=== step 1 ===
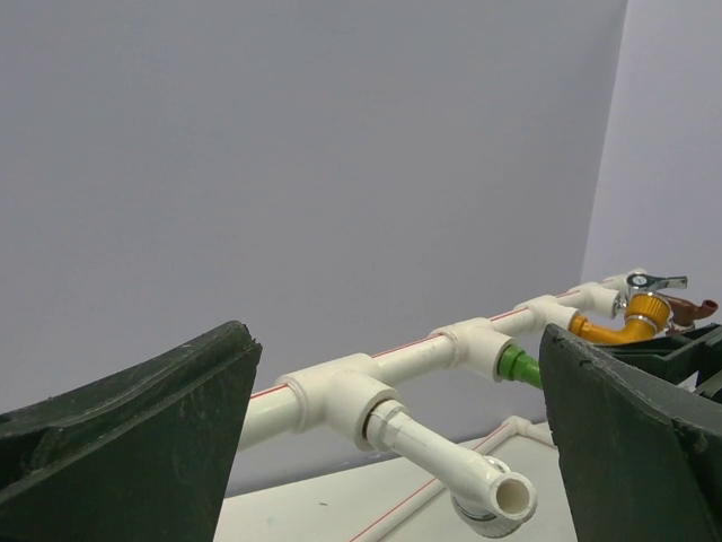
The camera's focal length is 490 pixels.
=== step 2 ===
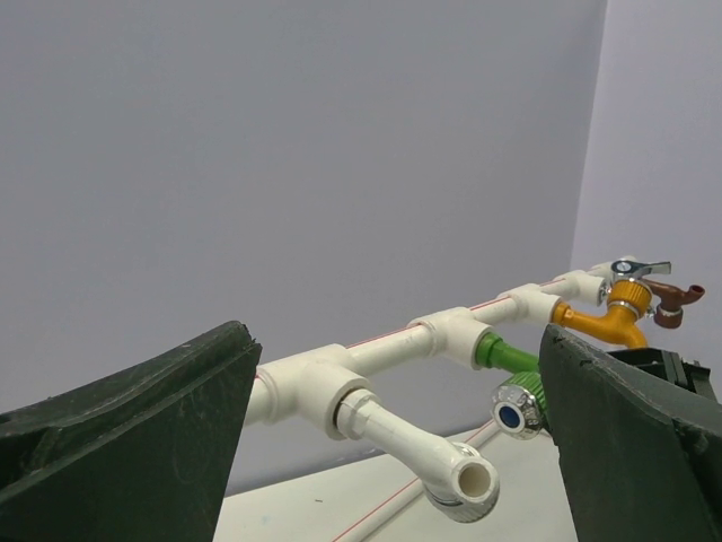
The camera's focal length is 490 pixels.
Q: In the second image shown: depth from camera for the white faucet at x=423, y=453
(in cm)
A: 23.1 centimeters
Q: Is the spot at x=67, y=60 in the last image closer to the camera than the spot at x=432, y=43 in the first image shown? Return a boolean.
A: true
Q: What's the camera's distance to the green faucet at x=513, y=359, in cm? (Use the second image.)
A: 35.6 centimeters
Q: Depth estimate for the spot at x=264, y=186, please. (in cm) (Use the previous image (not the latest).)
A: 69.9 centimeters
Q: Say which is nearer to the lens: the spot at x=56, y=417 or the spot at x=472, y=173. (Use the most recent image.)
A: the spot at x=56, y=417
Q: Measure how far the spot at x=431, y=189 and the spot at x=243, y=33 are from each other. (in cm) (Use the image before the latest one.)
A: 35.7 centimeters
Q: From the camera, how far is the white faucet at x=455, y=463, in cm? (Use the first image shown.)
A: 22.5 centimeters
